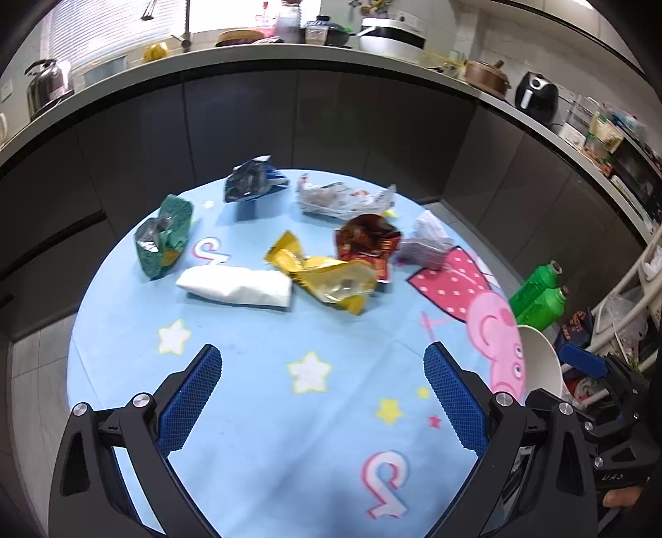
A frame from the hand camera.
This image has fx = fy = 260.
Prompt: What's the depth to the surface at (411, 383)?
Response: 8.3 inches or so.

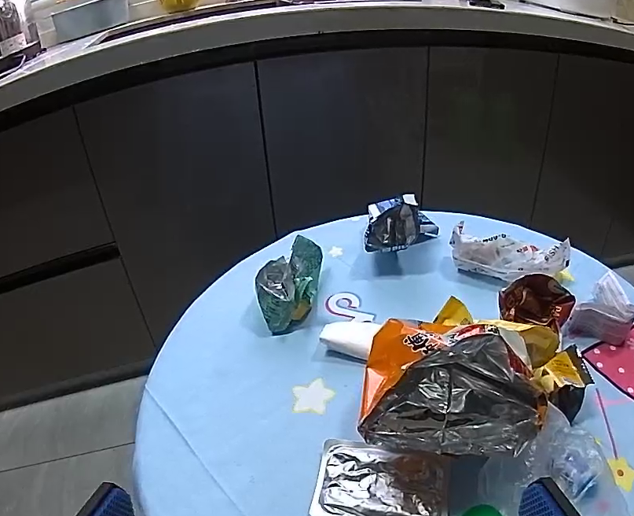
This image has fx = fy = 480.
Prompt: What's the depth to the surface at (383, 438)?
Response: 10.9 inches or so.

